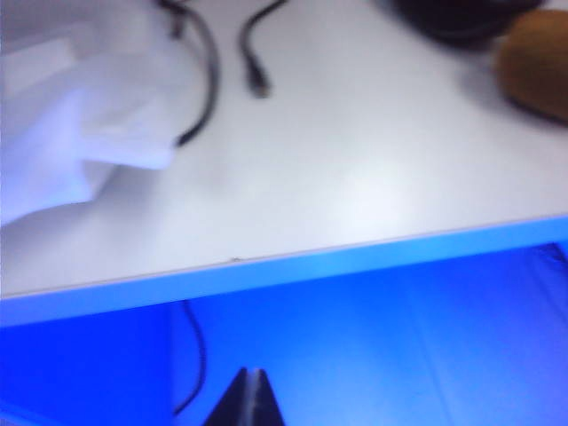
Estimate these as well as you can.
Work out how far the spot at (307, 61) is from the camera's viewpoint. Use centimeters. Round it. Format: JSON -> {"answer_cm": 26}
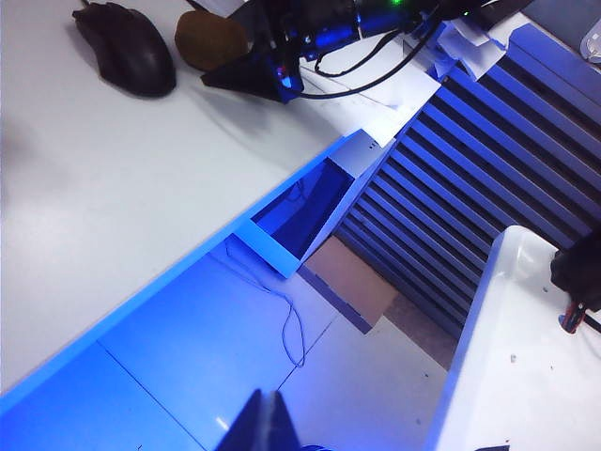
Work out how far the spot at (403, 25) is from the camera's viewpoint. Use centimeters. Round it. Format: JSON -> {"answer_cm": 37}
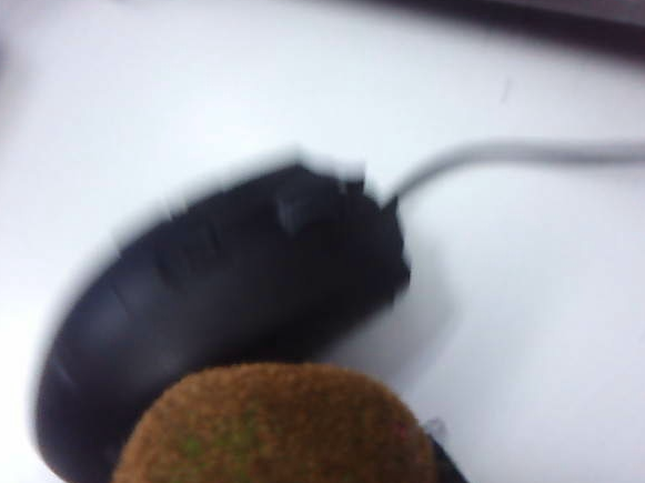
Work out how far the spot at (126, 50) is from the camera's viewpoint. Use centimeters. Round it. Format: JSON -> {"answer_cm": 26}
